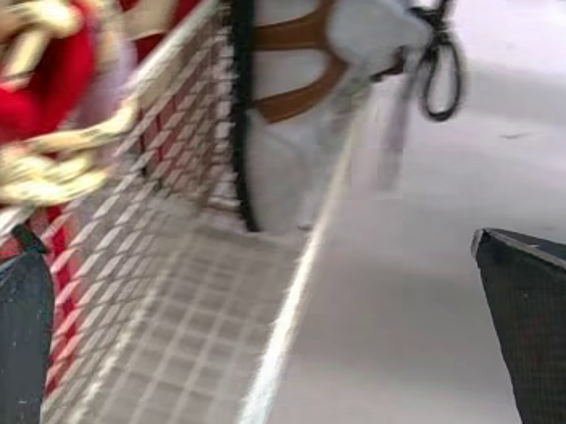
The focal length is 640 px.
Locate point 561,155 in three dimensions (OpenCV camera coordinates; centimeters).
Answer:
(18.7, -3.8, 45.5)

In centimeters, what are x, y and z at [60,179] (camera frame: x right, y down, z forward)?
(-5.0, -0.8, 13.9)

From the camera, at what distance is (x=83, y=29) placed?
134 millimetres

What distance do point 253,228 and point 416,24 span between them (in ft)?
0.39

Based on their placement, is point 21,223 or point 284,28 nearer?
point 21,223

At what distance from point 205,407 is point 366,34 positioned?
0.521 ft

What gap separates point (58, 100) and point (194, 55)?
0.387ft

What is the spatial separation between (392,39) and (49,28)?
0.14 metres

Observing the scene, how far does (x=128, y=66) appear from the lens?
0.15 m

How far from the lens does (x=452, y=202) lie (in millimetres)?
397

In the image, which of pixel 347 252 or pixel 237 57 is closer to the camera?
pixel 237 57

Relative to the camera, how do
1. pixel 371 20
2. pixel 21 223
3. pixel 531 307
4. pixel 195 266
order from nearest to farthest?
pixel 531 307 → pixel 21 223 → pixel 371 20 → pixel 195 266

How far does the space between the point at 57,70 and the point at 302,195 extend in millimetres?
174

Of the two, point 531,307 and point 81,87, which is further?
point 81,87

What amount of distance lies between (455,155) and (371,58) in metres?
0.21

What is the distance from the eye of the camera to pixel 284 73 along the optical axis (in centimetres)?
24.7

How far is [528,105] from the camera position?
1.655ft

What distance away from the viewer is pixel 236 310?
0.992ft

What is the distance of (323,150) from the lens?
0.924 feet

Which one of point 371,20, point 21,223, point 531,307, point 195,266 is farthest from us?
point 195,266

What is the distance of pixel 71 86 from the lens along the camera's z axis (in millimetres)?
136

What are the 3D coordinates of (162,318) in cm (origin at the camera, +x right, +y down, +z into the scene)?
(-5.5, 4.8, 28.8)

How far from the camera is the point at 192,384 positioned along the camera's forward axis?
0.870 feet
